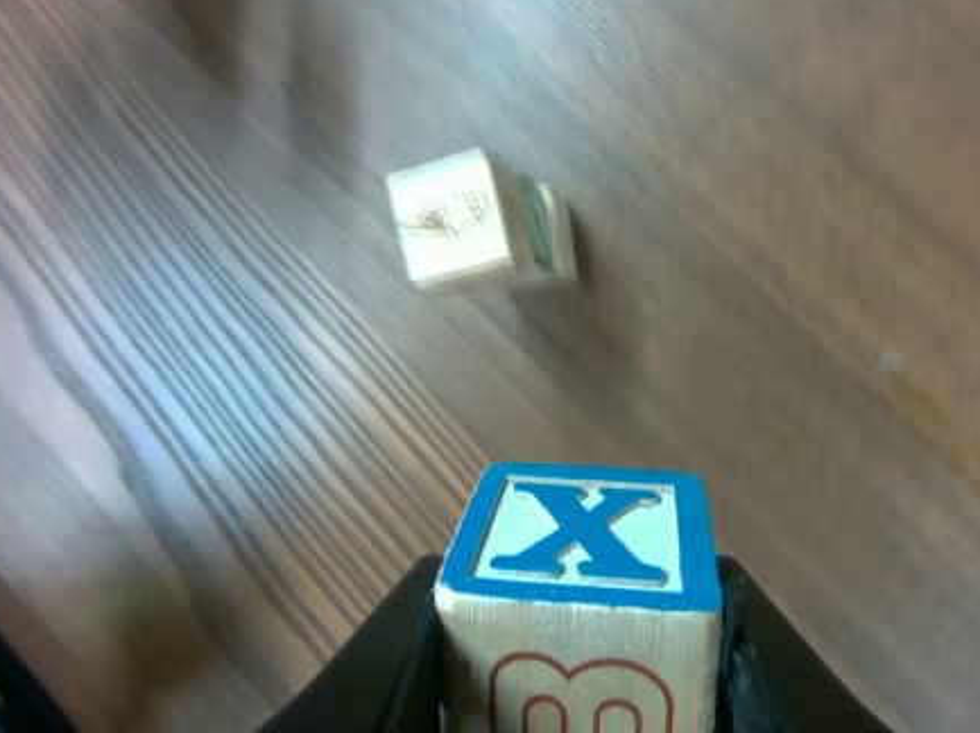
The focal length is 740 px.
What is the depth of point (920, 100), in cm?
25.8
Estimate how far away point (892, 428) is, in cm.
26.0
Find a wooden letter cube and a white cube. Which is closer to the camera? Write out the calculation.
Wooden letter cube: pixel (576, 596), depth ≈ 7.6 cm
White cube: pixel (485, 227), depth ≈ 19.6 cm
Comparison: 7.6 < 19.6
Answer: wooden letter cube
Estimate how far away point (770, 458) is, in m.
0.269
